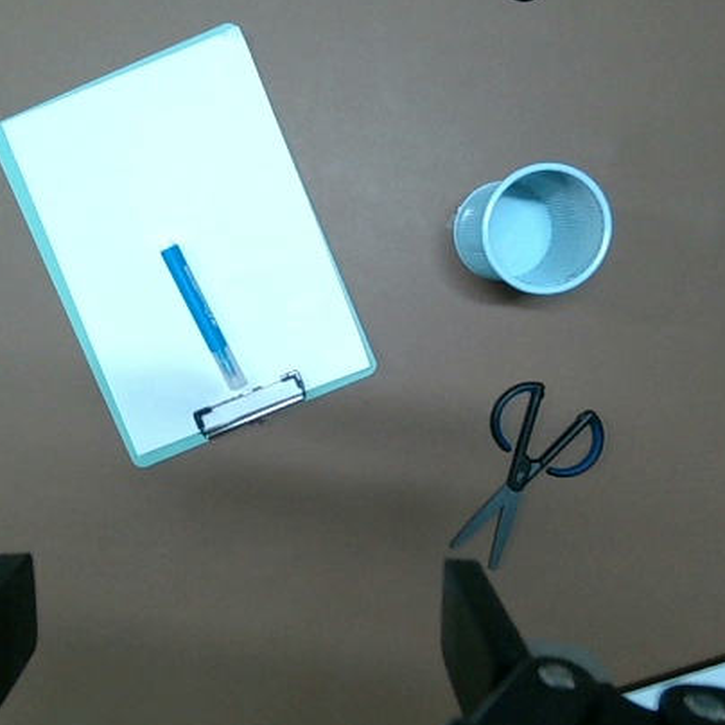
Camera-to-blue marker near (173,257) range (millimeters)?

563 mm

how much to nudge the hand left or right for the blue marker near (173,257)
Report lengths in millimeters.

81 mm left

In the camera on the hand, the blue marker near (173,257) is how much up or down from the gripper center line (millimeters)?

67 mm up

